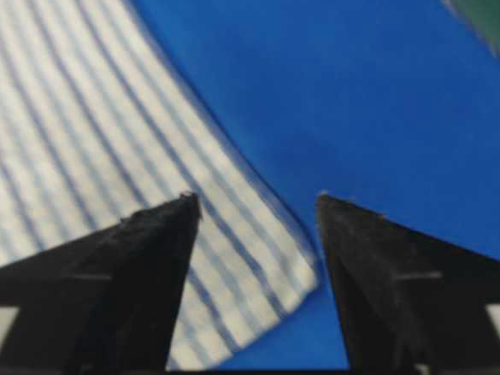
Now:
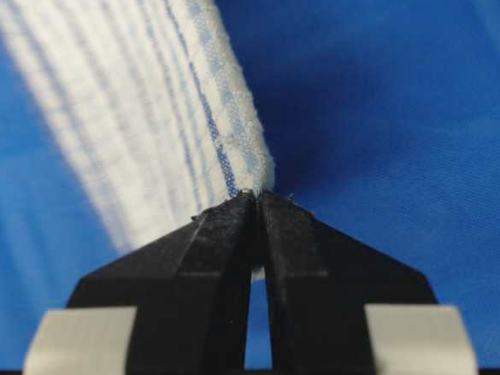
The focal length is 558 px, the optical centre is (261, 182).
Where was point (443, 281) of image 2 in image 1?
out of view
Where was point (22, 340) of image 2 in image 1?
out of view
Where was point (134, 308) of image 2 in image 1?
on the gripper
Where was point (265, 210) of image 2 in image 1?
on the gripper
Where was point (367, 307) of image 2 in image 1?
on the gripper
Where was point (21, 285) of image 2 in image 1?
out of view
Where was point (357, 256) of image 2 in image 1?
on the gripper
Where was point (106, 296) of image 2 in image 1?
on the gripper
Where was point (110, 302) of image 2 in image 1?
on the gripper
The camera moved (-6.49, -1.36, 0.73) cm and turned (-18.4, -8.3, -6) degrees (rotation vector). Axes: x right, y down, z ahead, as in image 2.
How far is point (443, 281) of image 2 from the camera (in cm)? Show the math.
Match in image 1: out of view, so can't triangulate
Depth: about 26.5 cm
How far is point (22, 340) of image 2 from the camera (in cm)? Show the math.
Match in image 1: out of view, so can't triangulate
Depth: about 28.7 cm
